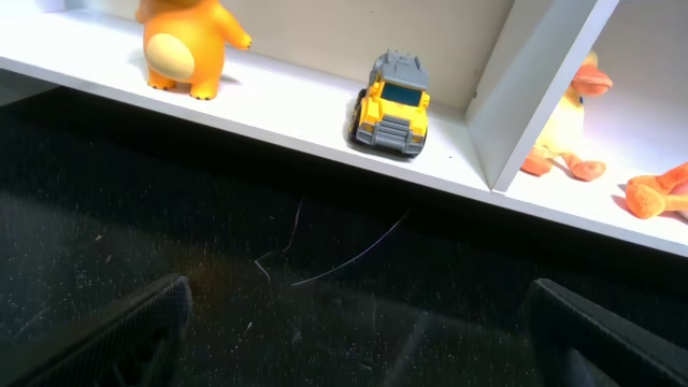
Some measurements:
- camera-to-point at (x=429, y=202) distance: 0.435 m
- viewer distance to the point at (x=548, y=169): 0.346 m
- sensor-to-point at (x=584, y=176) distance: 0.356 m
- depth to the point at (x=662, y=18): 0.327 m
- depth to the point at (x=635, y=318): 0.342 m
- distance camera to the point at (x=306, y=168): 0.439 m
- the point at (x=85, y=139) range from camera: 0.389 m
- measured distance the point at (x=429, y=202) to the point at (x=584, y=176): 0.163 m
